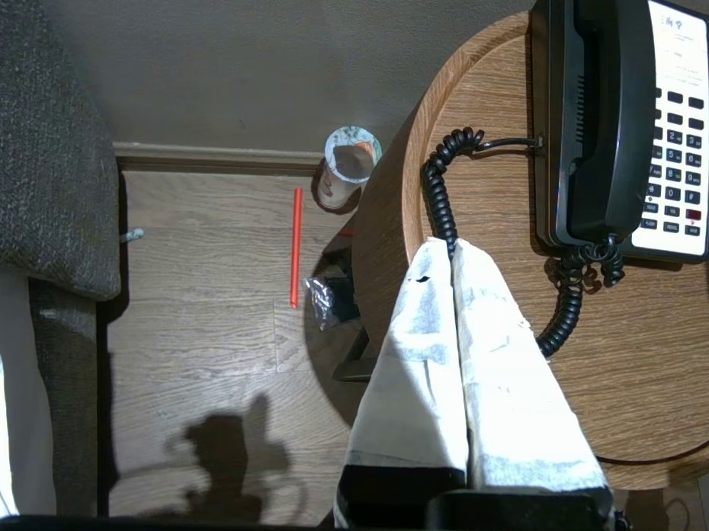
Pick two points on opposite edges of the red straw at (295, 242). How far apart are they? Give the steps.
Actual size ≈ 23.1 cm
Edges: (293, 308), (298, 187)
Apparent size = sqrt((298 - 293)^2 + (308 - 187)^2) = 121 px
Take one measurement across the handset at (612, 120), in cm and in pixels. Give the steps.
Actual size ≈ 4.5 cm
Edges: (584, 120), (653, 122)
Apparent size = sqrt((653 - 584)^2 + (122 - 120)^2) = 69 px
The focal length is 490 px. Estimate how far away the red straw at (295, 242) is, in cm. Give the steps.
Depth = focal length * actual size / apparent size = 490 * 23.1 / 121 = 93.5 cm
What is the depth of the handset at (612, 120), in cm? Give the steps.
Depth = focal length * actual size / apparent size = 490 * 4.5 / 69 = 32.0 cm
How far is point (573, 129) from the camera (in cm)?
35.2
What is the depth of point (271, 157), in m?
0.876
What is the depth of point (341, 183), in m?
0.819
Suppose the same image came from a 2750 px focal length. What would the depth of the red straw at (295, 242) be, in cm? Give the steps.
Depth = focal length * actual size / apparent size = 2750 * 23.1 / 121 = 525.0 cm
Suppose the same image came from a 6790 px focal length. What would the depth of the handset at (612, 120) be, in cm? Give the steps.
Depth = focal length * actual size / apparent size = 6790 * 4.5 / 69 = 442.8 cm
